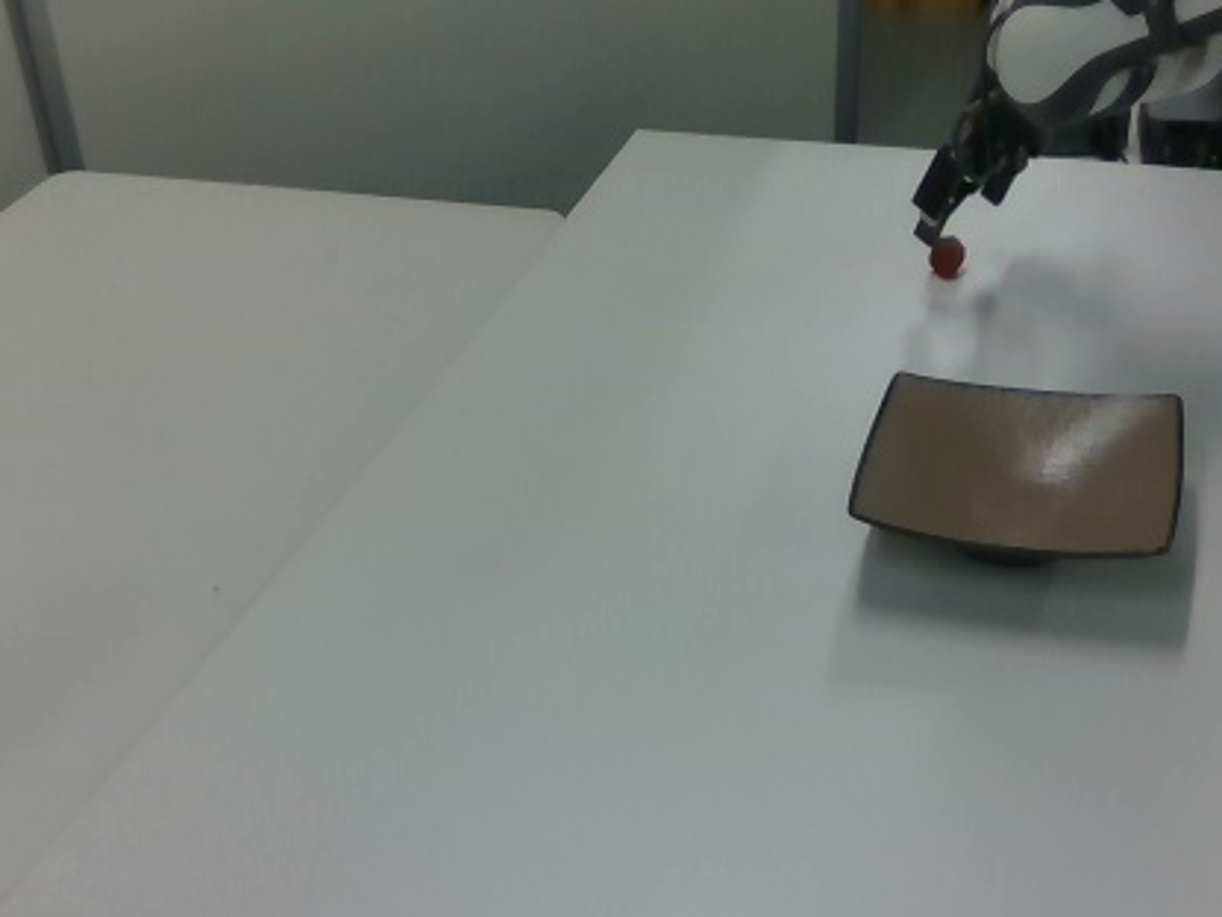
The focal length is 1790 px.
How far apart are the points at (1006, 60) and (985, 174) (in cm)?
21.6
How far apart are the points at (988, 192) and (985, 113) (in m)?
0.15
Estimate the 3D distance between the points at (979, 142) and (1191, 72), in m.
0.21
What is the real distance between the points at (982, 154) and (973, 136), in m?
0.02
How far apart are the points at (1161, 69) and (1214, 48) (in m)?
0.05
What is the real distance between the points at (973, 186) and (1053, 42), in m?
0.26
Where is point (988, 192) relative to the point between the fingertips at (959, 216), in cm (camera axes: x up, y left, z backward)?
2.5, -3.1, -1.9
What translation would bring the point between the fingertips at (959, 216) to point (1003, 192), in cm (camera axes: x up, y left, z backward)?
2.2, -4.1, -0.6
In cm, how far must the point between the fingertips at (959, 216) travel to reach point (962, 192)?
7.5
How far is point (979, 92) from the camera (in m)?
1.46
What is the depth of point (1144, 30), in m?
1.20
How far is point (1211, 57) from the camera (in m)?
1.30
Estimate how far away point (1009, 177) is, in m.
1.58
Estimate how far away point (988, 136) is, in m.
1.47
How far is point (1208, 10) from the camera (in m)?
1.16
